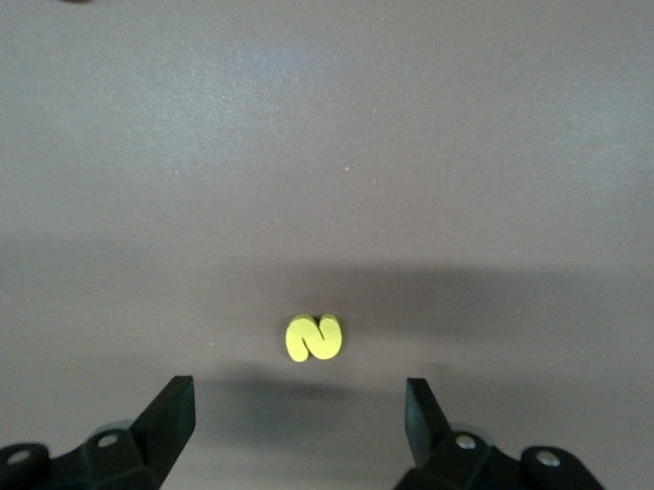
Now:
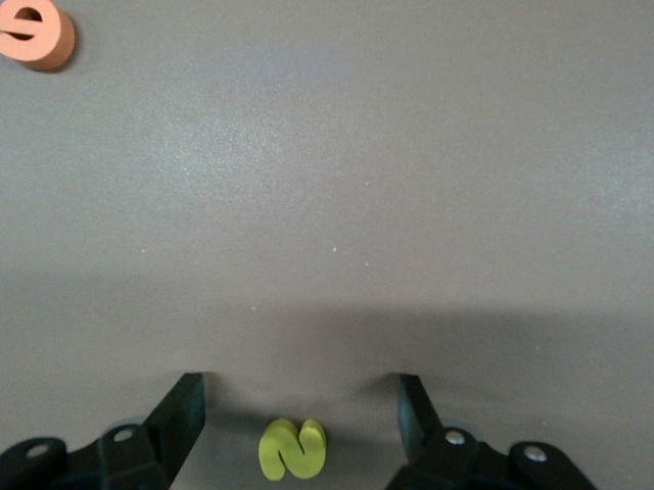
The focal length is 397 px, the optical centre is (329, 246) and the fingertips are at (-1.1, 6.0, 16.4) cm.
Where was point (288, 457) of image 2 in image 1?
[310, 342]
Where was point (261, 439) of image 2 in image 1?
[287, 329]
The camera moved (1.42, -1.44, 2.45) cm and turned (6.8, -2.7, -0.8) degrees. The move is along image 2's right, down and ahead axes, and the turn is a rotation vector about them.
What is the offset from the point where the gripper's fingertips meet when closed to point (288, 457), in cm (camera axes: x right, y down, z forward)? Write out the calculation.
Match in image 1: (310, 342)
Lens distortion: small
Without the rotation = (310, 342) rotated by (-6.8, 2.7, 0.8) degrees = (327, 393)
Parallax in y = 393 - 457 = -64 px
Pixels from centre = 393 - 246 = 147 px
Depth = (focal length × move down - pixels from centre × move ahead) / parallax = (397 × (-1.44) - 147 × 2.45) / (-64) = (-571.68 - 360.15) / (-64) = -931.83 / (-64) = 14.6 cm
Right of the camera = (x - centre x) × depth / focal length = (288 - 329) × 14.6 / 397 = -1.5 cm
Down from the camera = (y - centre y) × depth / focal length = (457 - 246) × 14.6 / 397 = 7.8 cm
Offset = (right, down, depth) - fingertips = (-1.5, 7.8, 14.6) - (-1.1, 6.0, 16.4) = (-0.4, 1.8, -1.8) cm
Between the fingers? maybe
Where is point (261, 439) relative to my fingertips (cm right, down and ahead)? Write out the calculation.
Match in image 1: (287, 329)
Lens distortion: small
Without the rotation = (287, 329) rotated by (-6.8, 2.7, 0.8) degrees = (303, 379)
Parallax in y = 379 - 439 = -60 px
Pixels from centre = 379 - 246 = 133 px
Depth = (focal length × move down - pixels from centre × move ahead) / parallax = (397 × (-1.44) - 133 × 2.45) / (-60) = (-571.68 - 325.85) / (-60) = -897.53 / (-60) = 15.0 cm
Right of the camera = (x - centre x) × depth / focal length = (261 - 329) × 15.0 / 397 = -2.6 cm
Down from the camera = (y - centre y) × depth / focal length = (439 - 246) × 15.0 / 397 = 7.3 cm
Offset = (right, down, depth) - fingertips = (-2.6, 7.3, 15.0) - (-1.1, 6.0, 16.4) = (-1.5, 1.3, -1.4) cm
Between the fingers? maybe
